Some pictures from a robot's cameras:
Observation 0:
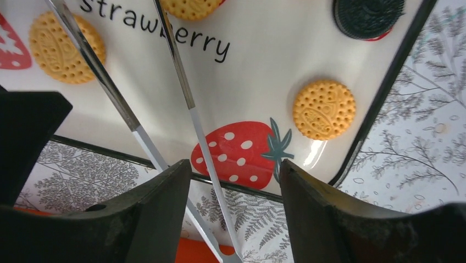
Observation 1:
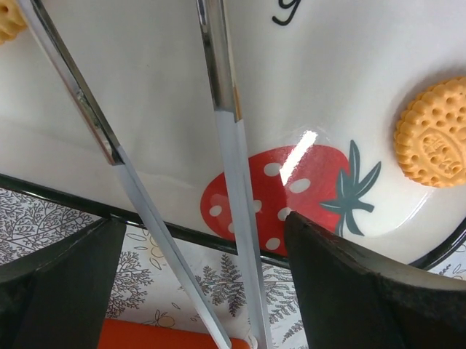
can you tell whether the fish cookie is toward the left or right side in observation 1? right
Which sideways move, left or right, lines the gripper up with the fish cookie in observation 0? right
